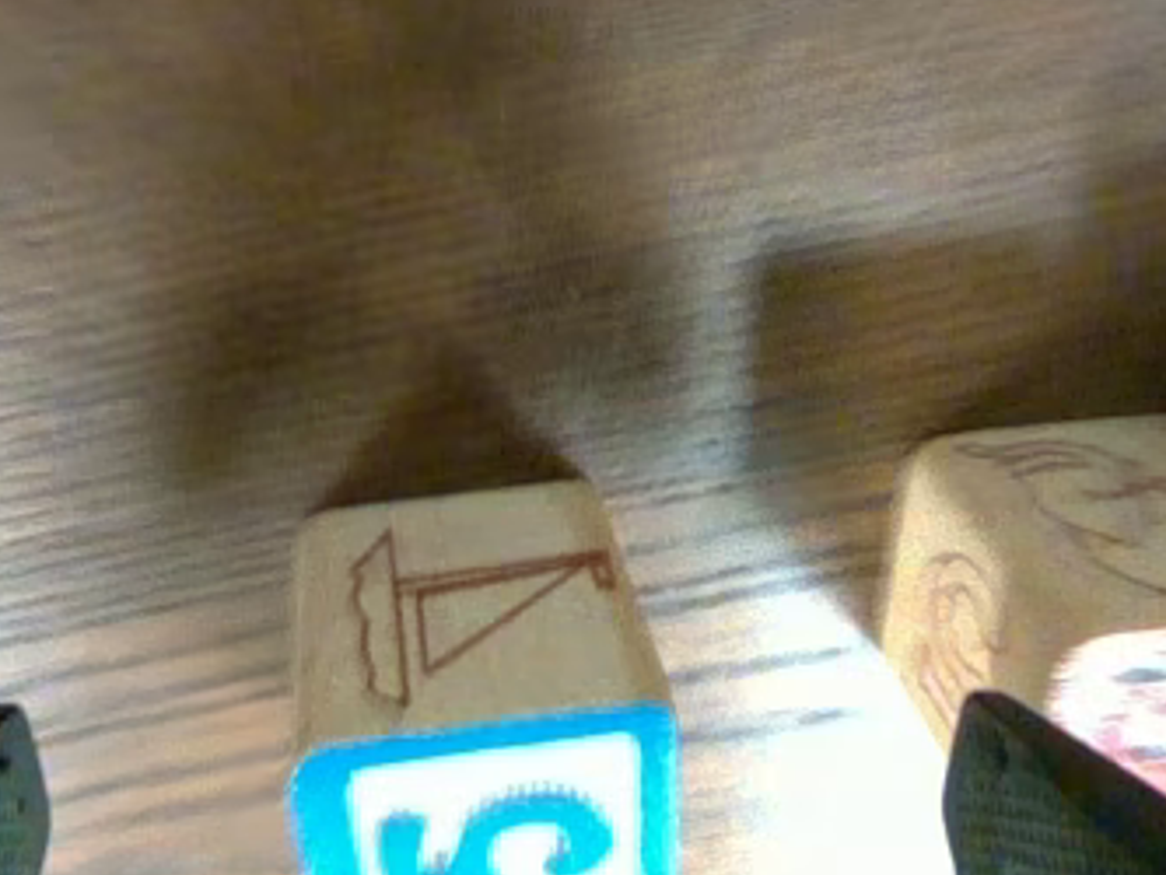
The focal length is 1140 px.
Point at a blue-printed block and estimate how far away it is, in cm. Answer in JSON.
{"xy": [488, 831], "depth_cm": 8.8}
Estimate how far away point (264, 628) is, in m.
0.114
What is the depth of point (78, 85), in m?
0.087
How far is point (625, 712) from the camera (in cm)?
8.5
